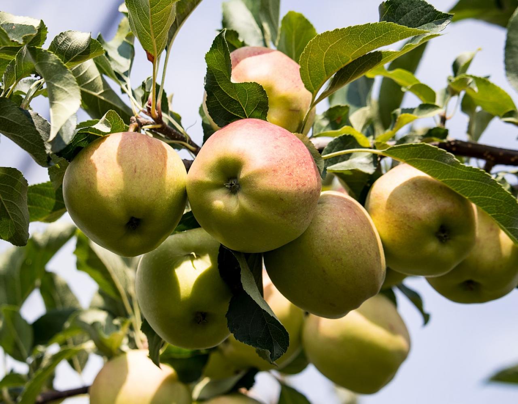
What's the distance to the apple near (253, 186) from the camera position (centimeters)? No need to be exact. Answer in JSON.
Answer:
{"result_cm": 46}
I need the actual distance from the green leaf near (345, 49) to the dark green leaf near (228, 91), not the on-screen one. I need it in centimeters. No need to be exact. Answer in JSON.
Answer:
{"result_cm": 7}
Depth to the dark green leaf near (228, 91), please. I need it in centimeters. No need to be exact. Answer in JSON.
Answer:
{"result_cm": 50}
will need to grip the apple near (253, 186), how wide is it
I need it in centimeters. No need to be exact. Answer in JSON.
Answer:
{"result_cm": 7}
What's the distance from my viewpoint to the green leaf near (345, 49) (centimeters)? No need to be exact. Answer in JSON.
Answer:
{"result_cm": 51}
